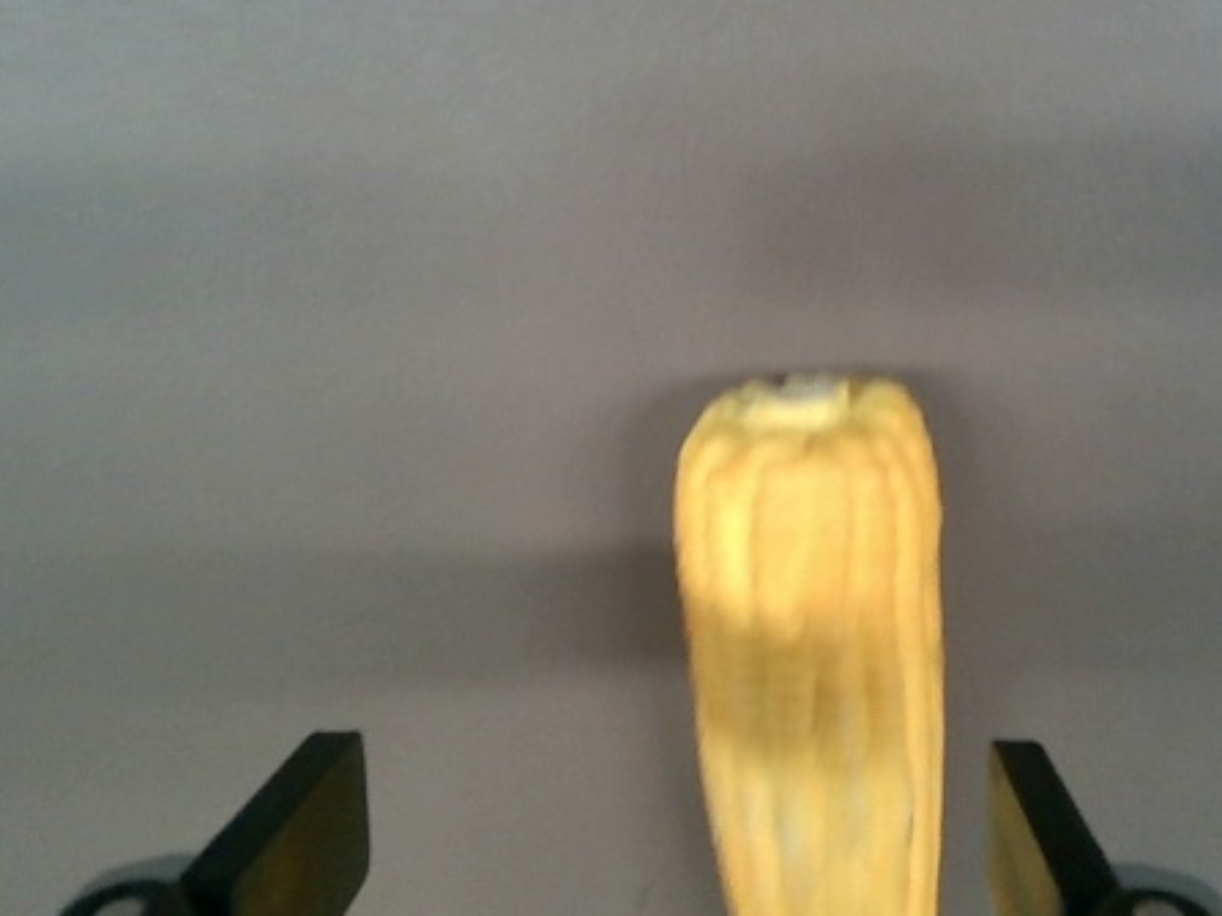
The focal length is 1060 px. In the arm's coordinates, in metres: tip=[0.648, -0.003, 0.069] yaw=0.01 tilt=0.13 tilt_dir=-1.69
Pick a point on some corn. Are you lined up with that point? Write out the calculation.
Corn: pixel (807, 477)
Spot straight below the gripper: (697, 664)
Offset right in the image ≈ 0.020 m
Offset up in the image ≈ 0.038 m
Image right, in the arm's axes = (cos(yaw), sin(yaw)) = (cos(0.01), sin(0.01)) = (1.000, 0.010)
Image up, in the arm's axes = (-sin(yaw), cos(yaw)) = (-0.010, 1.000)
Move = offset right * image right + offset up * image up = 0.020 * (1.000, 0.010) + 0.038 * (-0.010, 1.000) = (0.020, 0.038) m
Target = tip + move = (0.648, -0.003) + (0.020, 0.038) = (0.668, 0.035) m
Length of the move = sqrt(0.020^2 + 0.038^2) = 0.043 m
Lined up (within 0.02 m)? 0.043 >= 0.02, so no
